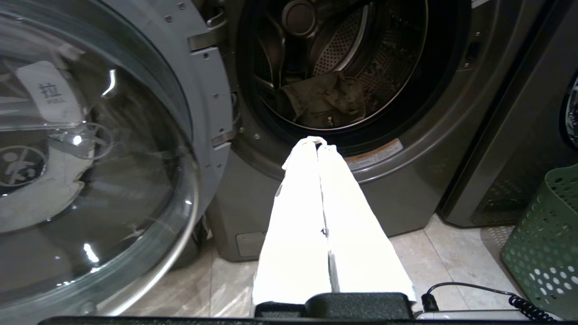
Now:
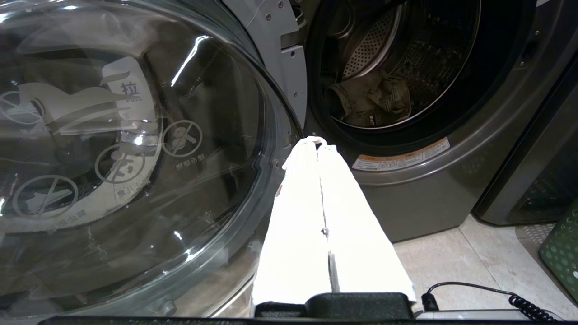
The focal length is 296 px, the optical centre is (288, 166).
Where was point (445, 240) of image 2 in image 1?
[408, 242]
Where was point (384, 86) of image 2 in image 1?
[340, 87]
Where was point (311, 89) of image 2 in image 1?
[246, 90]
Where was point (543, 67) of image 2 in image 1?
[488, 68]
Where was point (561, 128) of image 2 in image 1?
[513, 129]
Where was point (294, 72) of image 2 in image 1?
[211, 74]
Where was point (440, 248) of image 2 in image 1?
[403, 249]
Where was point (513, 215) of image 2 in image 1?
[477, 216]
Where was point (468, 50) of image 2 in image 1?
[420, 50]
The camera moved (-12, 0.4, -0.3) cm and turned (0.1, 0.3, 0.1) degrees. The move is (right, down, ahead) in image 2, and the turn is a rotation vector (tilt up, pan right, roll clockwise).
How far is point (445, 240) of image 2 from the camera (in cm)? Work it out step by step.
In image 1: (408, 242)
Lens distortion: small
Corrected for the turn = (408, 242) rotated by (-0.1, -0.3, -0.1) degrees = (406, 242)
Disparity in x = 406 - 445 = -39 px
Pixels from centre = 406 - 288 = 118 px
Depth = (focal length × move right - pixels from centre × move ahead) / disparity = (296 × (-12) - 118 × (-0.3)) / (-39) = (-3552 - (-35.4)) / (-39) = -3516.6 / (-39) = 90.2 cm
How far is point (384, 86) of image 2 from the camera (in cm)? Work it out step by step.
In image 1: (340, 87)
Lens distortion: small
Corrected for the turn = (340, 87) rotated by (-0.1, -0.3, -0.1) degrees = (338, 88)
Disparity in x = 338 - 384 = -46 px
Pixels from centre = 338 - 288 = 50 px
Depth = (focal length × move right - pixels from centre × move ahead) / disparity = (296 × (-12) - 50 × (-0.3)) / (-46) = (-3552 - (-15)) / (-46) = -3537 / (-46) = 76.9 cm
